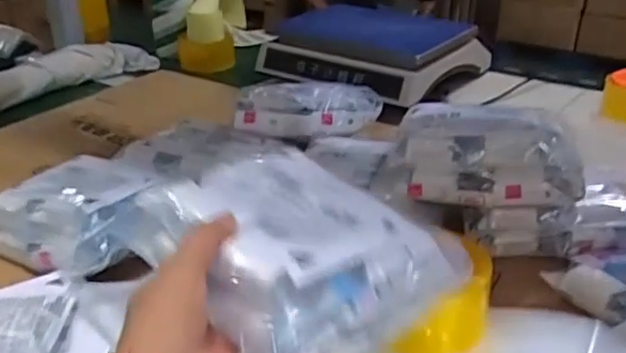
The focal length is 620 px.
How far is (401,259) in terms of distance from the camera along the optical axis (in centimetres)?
38.7

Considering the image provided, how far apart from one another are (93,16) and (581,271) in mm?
1074

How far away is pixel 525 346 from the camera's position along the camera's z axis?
0.497m

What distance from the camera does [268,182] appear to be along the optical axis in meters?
0.442

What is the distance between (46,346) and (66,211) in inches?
5.78

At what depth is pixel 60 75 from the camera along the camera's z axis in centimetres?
109.9

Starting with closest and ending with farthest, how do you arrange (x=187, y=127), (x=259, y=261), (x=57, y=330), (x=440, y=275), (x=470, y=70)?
(x=259, y=261)
(x=440, y=275)
(x=57, y=330)
(x=187, y=127)
(x=470, y=70)

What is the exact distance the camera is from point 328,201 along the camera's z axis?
0.421 m

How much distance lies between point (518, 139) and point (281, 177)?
27.2 centimetres

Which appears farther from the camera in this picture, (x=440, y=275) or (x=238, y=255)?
(x=440, y=275)

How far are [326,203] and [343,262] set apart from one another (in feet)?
0.213

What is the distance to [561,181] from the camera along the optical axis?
1.887 feet

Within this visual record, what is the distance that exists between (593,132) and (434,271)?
0.777m

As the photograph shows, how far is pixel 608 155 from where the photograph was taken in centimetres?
104.5

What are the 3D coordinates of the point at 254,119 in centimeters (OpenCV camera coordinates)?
(-7.1, -7.0, 74.9)

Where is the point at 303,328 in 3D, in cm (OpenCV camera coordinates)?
(-0.5, 8.3, 33.7)

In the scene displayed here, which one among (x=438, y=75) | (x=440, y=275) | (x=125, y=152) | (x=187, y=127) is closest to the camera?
(x=440, y=275)

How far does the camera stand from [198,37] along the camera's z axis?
1207mm

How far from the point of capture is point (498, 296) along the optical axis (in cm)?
60.7

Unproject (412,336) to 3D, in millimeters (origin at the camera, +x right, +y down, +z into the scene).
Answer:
(82, 131, 503)

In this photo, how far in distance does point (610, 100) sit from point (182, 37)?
0.784 metres

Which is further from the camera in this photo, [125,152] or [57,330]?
[125,152]

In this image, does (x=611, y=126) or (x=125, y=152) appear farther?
(x=611, y=126)
